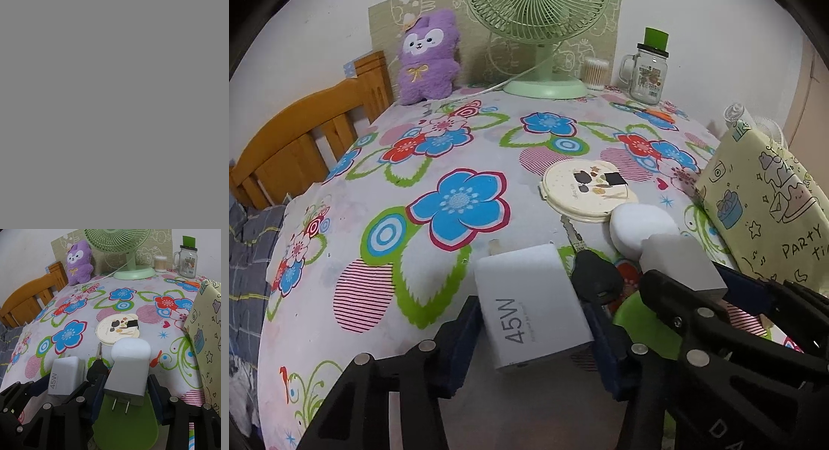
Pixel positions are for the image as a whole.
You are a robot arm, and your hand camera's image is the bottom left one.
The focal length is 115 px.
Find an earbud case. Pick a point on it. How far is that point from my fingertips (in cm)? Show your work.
Where the fingertips would meet: at (127, 380), depth ~ 12.9 cm
Earbud case: at (130, 349), depth ~ 15.0 cm
Ahead = object depth - fingertip depth = 15.0 - 12.9 = 2.1 cm
Right of the fingertips ~ 0.4 cm
Down from the fingertips ~ -3.5 cm
Distance = sqrt(ahead**2 + right**2 + down**2) = sqrt(2.1**2 + 0.4**2 + (-3.5)**2) = 4.1 cm
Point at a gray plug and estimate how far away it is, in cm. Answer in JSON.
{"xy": [127, 379], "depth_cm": 10.7}
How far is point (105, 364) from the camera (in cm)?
16.3
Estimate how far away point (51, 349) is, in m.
0.199
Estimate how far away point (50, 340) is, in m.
0.214
